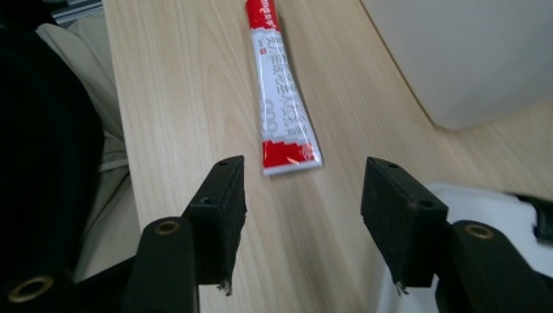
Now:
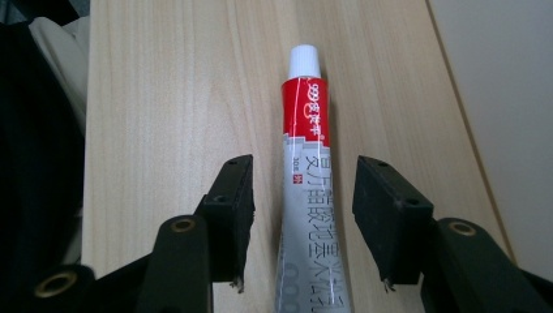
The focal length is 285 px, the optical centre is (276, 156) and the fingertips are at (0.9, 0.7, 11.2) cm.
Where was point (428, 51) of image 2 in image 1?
out of view
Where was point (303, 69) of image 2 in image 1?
out of view
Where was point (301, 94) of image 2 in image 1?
[257, 3]
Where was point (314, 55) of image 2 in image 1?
out of view
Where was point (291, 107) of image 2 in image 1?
[252, 12]
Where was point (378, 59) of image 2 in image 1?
out of view
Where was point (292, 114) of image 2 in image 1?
[253, 16]
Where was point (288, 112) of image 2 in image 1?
[250, 15]
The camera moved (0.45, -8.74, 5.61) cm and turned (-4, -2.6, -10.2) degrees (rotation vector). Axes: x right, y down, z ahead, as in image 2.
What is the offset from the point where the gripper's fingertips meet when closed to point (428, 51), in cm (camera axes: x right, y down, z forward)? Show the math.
Same point in image 1: out of view, so can't triangulate
Depth ~ 14.4 cm
Right of the camera ~ 7.8 cm
Down from the camera ~ -5.4 cm
From the fingertips = (right, down, depth) - fingertips = (7.8, -5.4, 14.4) - (0.9, 0.7, 11.2) = (6.9, -6.1, 3.2) cm
Between the fingers? no
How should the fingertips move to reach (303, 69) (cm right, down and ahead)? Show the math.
Same point in image 1: out of view, so can't triangulate
Depth ~ 12.3 cm
Right of the camera = (x - centre x) * depth / focal length = (303 - 276) * 12.3 / 285 = 1.2 cm
Down from the camera = (y - centre y) * depth / focal length = (69 - 156) * 12.3 / 285 = -3.8 cm
From the fingertips = (right, down, depth) - fingertips = (1.2, -3.8, 12.3) - (0.9, 0.7, 11.2) = (0.3, -4.5, 1.1) cm
Between the fingers? no
